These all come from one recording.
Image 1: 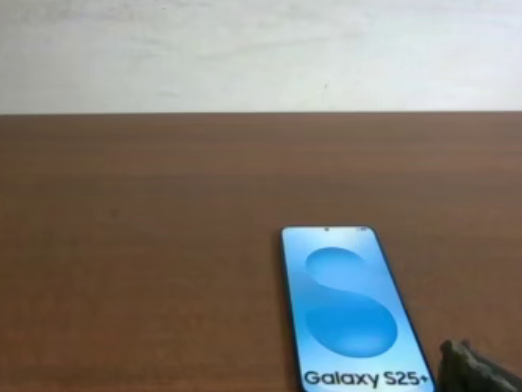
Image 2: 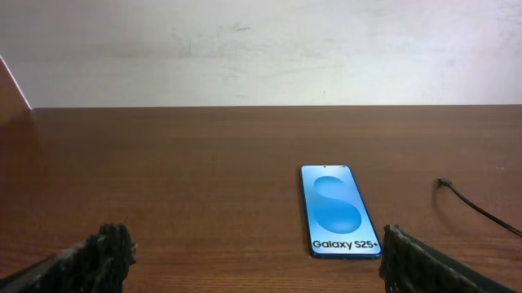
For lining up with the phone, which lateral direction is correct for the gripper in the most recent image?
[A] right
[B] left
[A] right
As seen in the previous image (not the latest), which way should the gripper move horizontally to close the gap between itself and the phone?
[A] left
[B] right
[B] right
